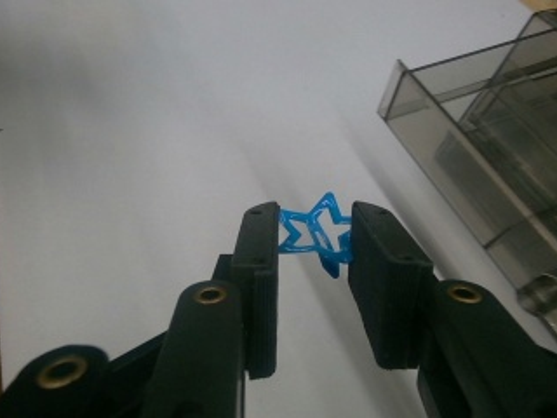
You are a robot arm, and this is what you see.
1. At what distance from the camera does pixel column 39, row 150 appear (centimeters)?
Approx. 23 centimeters.
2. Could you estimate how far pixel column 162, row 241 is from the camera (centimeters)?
Approx. 21 centimeters.
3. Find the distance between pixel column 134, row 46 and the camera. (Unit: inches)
Approx. 12 inches.
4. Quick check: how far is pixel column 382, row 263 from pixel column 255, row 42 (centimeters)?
Approx. 29 centimeters.
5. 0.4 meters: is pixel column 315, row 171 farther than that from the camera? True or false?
False.
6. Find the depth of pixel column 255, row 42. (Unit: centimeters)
Approx. 31 centimeters.
